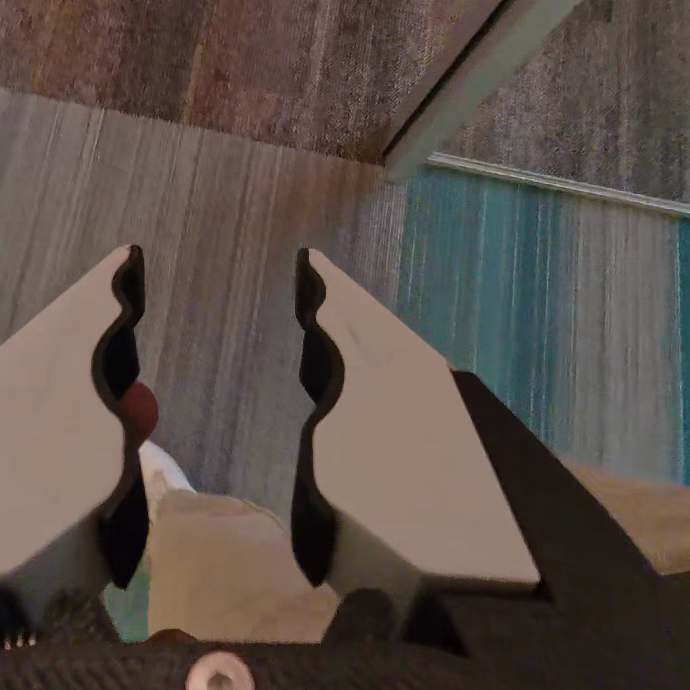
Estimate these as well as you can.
how much farther is point (342,227) compared to point (594,564)
Answer in centimeters. Number only.

112.0

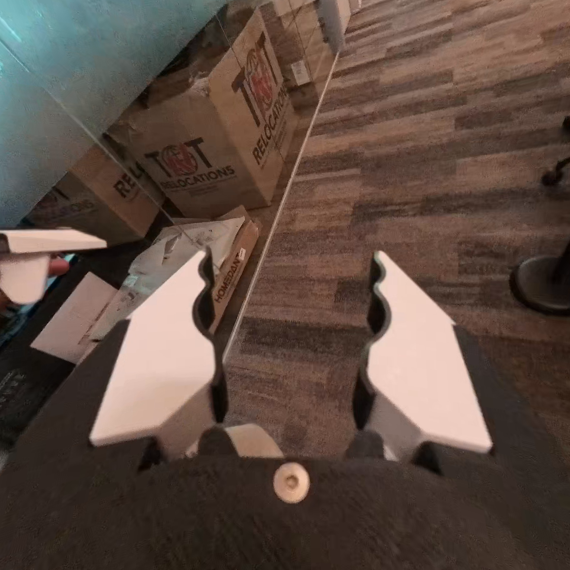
how much farther is point (48,216) compared to point (193,337)
Answer in centimeters. Number only.

181.4

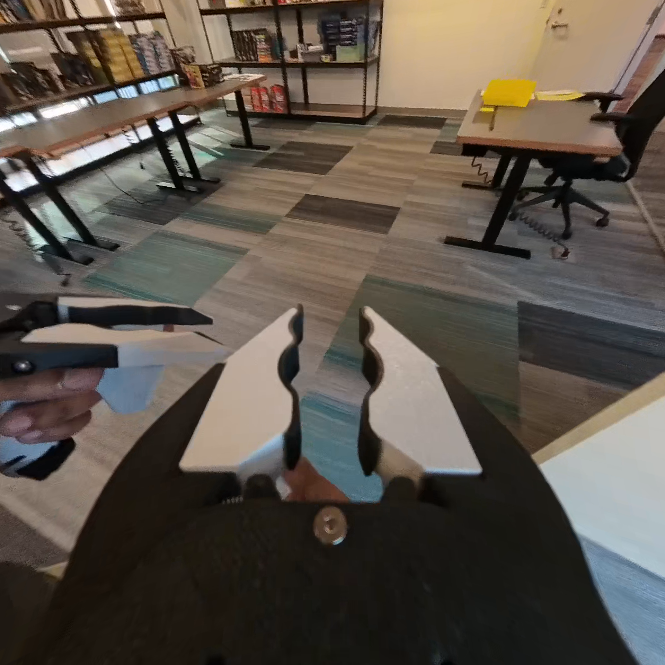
how much farther is point (322,55) compared to point (350,421)
Answer in centimeters. Number only.

244.7

